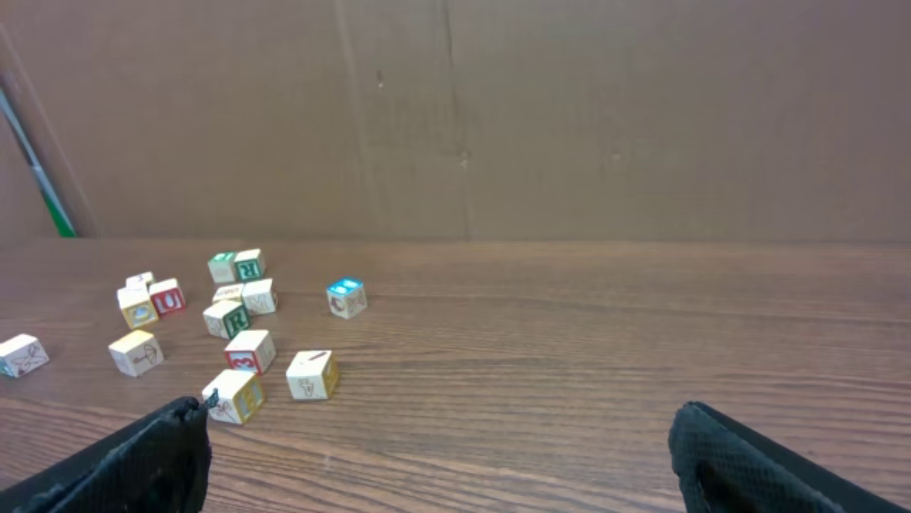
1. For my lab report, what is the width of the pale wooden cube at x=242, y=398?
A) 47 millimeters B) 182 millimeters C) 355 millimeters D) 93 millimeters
A) 47 millimeters
